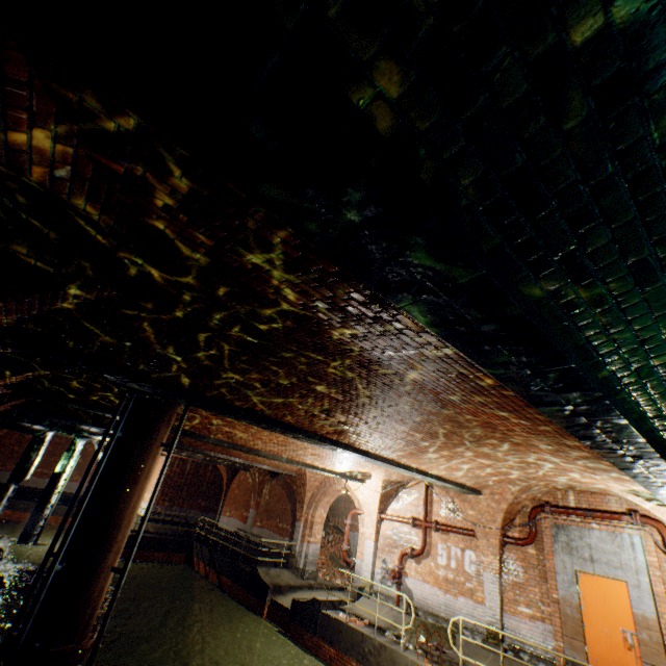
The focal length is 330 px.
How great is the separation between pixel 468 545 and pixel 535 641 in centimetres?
263

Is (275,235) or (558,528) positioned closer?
(275,235)

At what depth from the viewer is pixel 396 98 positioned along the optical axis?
1.20 m

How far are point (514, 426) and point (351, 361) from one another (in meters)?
2.71

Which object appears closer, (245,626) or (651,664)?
(651,664)

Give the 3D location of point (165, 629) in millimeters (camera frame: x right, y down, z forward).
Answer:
(-9224, 16350, 18391)

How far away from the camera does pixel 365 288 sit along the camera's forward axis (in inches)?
90.0

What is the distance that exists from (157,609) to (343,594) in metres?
11.2

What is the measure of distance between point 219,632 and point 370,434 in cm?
1534

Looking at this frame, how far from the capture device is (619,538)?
8508mm

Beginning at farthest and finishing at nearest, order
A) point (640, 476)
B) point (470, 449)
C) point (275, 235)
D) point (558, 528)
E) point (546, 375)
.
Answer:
point (558, 528)
point (470, 449)
point (640, 476)
point (546, 375)
point (275, 235)

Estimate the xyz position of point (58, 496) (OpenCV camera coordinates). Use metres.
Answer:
(-15.17, 9.07, 18.42)

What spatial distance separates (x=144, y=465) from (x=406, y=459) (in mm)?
5738

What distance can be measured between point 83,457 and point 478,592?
3036 cm

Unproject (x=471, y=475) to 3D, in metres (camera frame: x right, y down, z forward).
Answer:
(3.79, 3.88, 9.09)

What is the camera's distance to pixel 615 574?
827cm

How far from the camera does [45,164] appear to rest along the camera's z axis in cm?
188

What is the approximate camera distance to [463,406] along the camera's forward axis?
466 centimetres

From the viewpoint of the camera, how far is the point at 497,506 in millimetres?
10203

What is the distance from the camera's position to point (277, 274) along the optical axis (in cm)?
254

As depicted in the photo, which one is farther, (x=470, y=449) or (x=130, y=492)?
(x=470, y=449)

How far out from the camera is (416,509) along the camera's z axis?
1299 cm

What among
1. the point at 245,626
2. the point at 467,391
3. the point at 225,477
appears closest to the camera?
the point at 467,391
